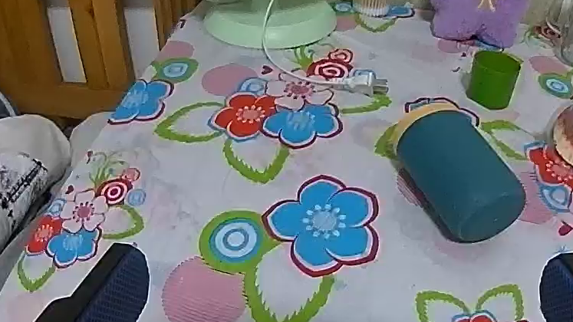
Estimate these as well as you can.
Which way should someone move the dark teal cup near (475, 196) so it appears centred left-to-right in the photo, with the camera unchanged? Left
With the camera as the reference point, is the small green cup near (492, 79) farther or closer than the dark teal cup near (475, 196)? Farther
Up or down in the image: which way must the small green cup near (492, 79) move to reach the dark teal cup near (475, 196)? Down
If the gripper fingers can only open to 10 centimeters, is the dark teal cup near (475, 196) too wide to fit between them? Nope
If we moved the small green cup near (492, 79) instead of the camera, which way sideways would it need to go to be horizontally centred in the photo? Left
